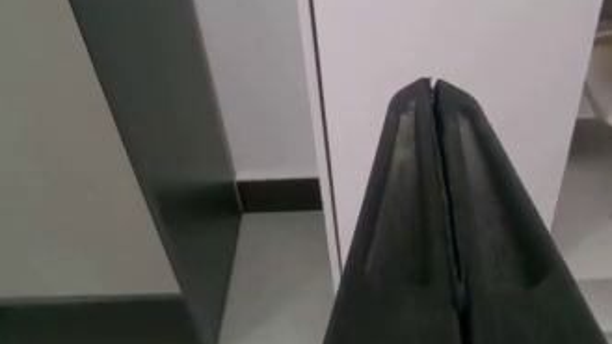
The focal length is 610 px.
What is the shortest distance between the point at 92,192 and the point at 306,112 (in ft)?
1.24

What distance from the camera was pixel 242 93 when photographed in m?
0.99

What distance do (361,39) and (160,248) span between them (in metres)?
0.38

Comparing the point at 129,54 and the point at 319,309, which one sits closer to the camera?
the point at 129,54

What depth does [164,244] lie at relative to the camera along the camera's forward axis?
78.7 centimetres

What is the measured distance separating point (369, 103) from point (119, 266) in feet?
1.31

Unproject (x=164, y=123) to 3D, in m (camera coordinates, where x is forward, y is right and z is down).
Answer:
(0.769, -0.168, -0.059)

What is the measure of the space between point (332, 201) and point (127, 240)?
255 mm

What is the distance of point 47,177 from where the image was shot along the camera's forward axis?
2.353 feet

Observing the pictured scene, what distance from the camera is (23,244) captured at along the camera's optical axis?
0.80 meters

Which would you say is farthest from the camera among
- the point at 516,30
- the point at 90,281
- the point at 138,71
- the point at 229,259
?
the point at 229,259

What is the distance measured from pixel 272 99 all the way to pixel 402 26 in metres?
0.46

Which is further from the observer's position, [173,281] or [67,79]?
[173,281]

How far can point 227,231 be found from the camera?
1.06 metres

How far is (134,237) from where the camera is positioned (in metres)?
0.78

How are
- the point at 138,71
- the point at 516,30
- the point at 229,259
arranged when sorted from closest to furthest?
the point at 516,30
the point at 138,71
the point at 229,259

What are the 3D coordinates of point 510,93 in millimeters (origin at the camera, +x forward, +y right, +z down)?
(604, 205, -78)

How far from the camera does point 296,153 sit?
1.06 metres

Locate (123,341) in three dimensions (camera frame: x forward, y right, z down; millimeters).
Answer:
(960, -261, 244)

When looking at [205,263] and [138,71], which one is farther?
[205,263]

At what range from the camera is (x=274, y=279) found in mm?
1047

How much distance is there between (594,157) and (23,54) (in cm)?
78.3

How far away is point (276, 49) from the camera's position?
92.8 cm
